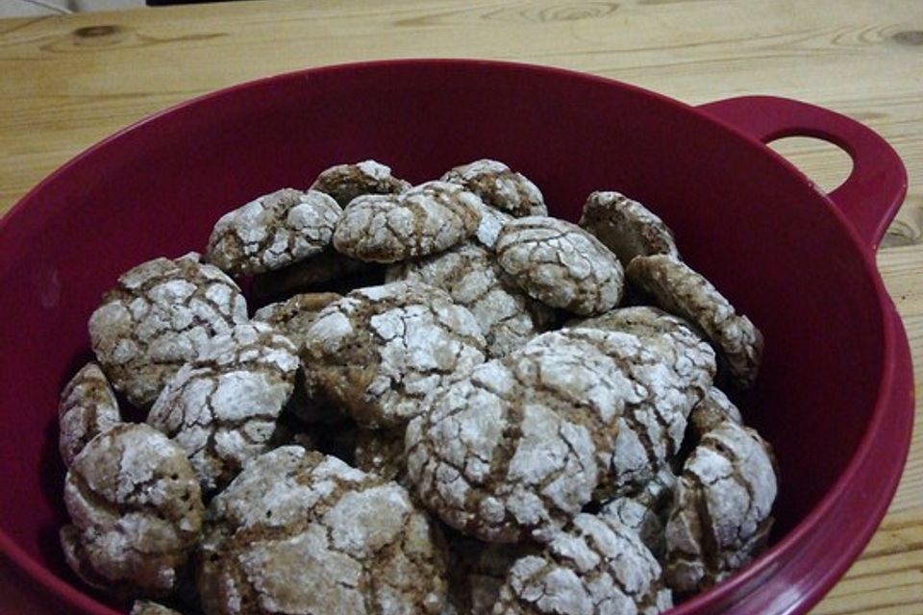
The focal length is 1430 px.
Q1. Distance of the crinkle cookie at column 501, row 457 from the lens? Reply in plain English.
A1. Looking through the camera, the crinkle cookie at column 501, row 457 is about 0.376 meters away.

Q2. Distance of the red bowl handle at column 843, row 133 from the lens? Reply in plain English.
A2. Looking through the camera, the red bowl handle at column 843, row 133 is about 0.471 meters away.

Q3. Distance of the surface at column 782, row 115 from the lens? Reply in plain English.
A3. Looking through the camera, the surface at column 782, row 115 is about 0.480 meters away.

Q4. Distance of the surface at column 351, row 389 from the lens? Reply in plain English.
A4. Looking through the camera, the surface at column 351, row 389 is about 0.407 meters away.

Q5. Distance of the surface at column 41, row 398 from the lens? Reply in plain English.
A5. Looking through the camera, the surface at column 41, row 398 is about 0.442 meters away.

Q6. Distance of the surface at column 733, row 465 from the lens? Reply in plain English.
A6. Looking through the camera, the surface at column 733, row 465 is about 0.392 meters away.

